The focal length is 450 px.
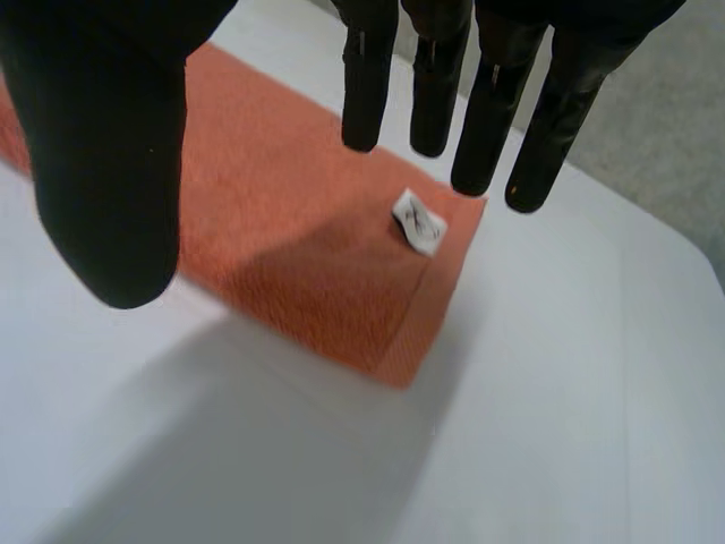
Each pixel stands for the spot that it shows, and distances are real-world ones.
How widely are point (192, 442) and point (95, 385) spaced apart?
0.115 feet

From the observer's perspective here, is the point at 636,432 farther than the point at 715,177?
No

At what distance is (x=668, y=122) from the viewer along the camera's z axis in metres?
0.520

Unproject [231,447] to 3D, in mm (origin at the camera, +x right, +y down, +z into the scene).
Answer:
(-41, 57, 142)

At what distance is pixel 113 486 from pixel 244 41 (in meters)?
0.415

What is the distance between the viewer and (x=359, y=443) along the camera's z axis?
160 mm

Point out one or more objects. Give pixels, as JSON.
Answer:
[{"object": "small white label", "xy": [419, 221]}]

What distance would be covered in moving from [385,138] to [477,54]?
0.264 m

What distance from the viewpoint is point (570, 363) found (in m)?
0.246

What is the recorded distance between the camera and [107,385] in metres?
0.140

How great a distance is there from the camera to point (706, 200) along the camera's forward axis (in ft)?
1.756

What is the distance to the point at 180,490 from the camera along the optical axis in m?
0.128

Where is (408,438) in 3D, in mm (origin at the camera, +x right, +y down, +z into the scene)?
(19, 65, 170)

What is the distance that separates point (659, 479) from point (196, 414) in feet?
0.707

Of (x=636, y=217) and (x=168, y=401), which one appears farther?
(x=636, y=217)

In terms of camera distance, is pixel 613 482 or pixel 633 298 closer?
pixel 613 482

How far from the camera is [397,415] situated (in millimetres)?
175

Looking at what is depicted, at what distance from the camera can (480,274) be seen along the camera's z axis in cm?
27.4
